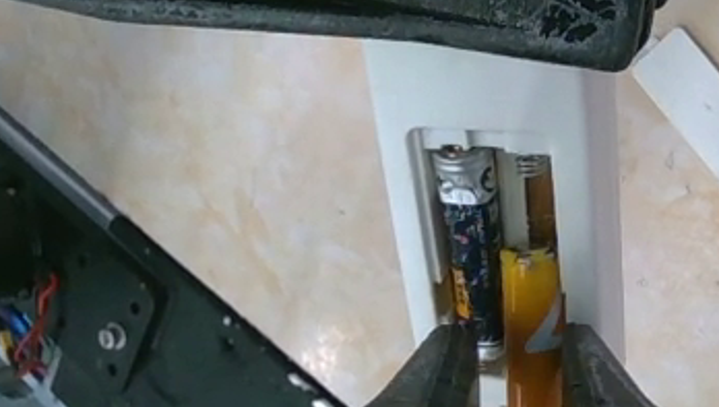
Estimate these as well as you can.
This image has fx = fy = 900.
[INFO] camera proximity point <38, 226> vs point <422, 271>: point <422, 271>
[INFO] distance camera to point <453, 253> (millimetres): 149
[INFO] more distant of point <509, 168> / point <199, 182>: point <199, 182>
